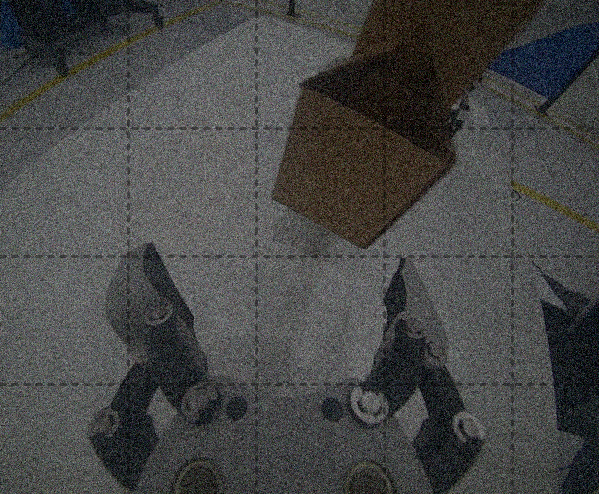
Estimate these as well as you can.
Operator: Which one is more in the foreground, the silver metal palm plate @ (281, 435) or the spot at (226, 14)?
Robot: the silver metal palm plate @ (281, 435)
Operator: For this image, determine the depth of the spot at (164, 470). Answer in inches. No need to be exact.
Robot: 2 in
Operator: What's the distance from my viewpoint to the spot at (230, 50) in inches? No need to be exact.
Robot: 16 in
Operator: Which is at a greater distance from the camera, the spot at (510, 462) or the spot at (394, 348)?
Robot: the spot at (510, 462)
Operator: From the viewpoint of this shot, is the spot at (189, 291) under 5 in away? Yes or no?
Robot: no
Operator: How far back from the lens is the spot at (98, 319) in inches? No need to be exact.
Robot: 6 in
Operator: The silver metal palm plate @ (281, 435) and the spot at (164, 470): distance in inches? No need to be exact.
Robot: 1 in
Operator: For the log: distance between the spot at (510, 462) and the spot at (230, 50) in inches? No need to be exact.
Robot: 26 in
